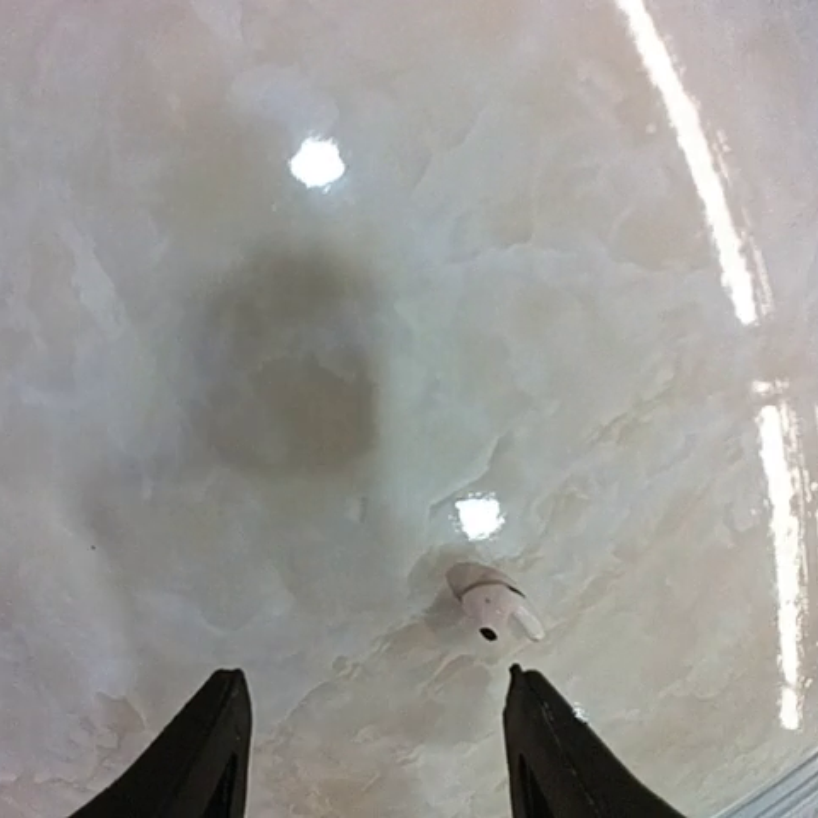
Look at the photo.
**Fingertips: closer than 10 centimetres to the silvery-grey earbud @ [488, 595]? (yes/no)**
yes

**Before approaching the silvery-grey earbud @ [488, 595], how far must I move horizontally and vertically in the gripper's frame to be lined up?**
right by 3.2 centimetres and down by 3.1 centimetres

